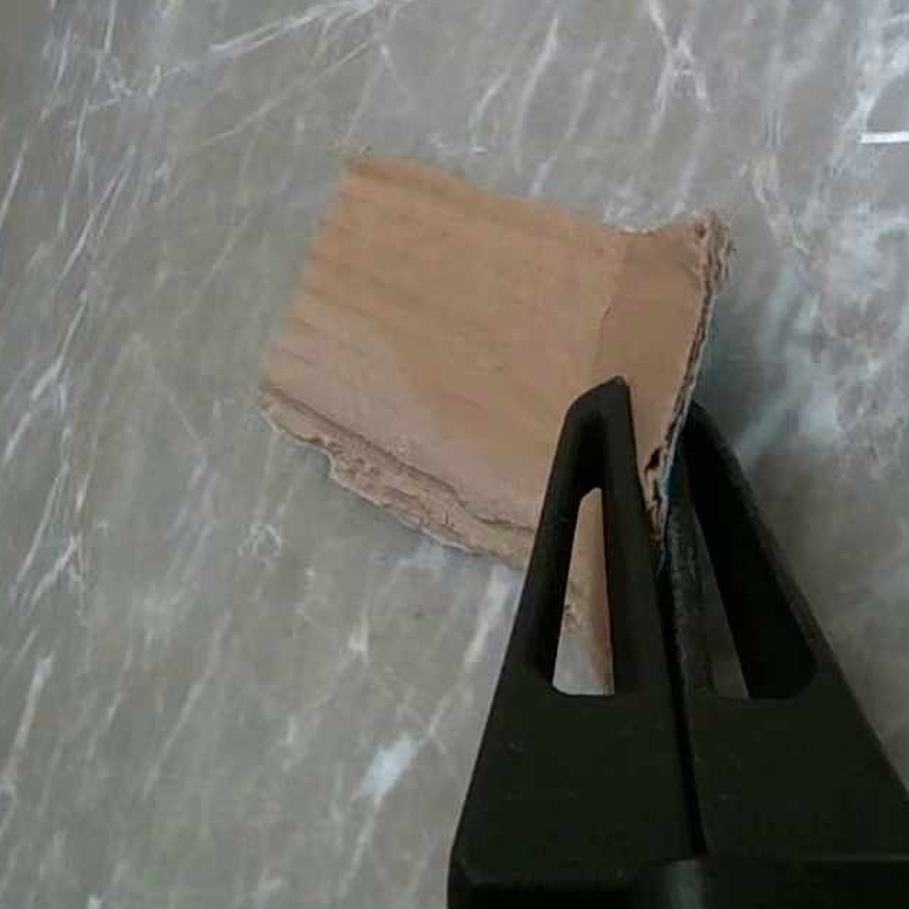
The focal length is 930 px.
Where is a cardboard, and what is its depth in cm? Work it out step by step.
Location: (483, 302)
Endpoints: (440, 539), (525, 202)
Span in the image = sqrt((525 - 440)^2 + (539 - 202)^2) = 348 px
True span ≈ 5.8 cm
Depth = focal length * true span / span in the image = 930 * 5.8 / 348 = 15.5 cm
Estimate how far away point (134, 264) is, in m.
0.248
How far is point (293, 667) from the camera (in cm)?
17.2
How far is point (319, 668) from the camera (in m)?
0.167
